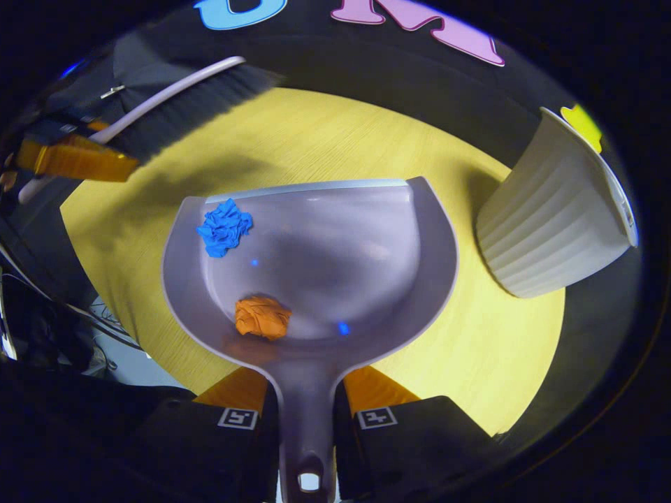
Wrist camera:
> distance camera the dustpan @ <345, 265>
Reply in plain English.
That's 178 mm.
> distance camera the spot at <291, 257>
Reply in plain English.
That's 179 mm.
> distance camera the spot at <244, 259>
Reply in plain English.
That's 176 mm.
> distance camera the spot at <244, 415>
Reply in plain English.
That's 58 mm.
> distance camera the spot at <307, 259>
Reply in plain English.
That's 179 mm.
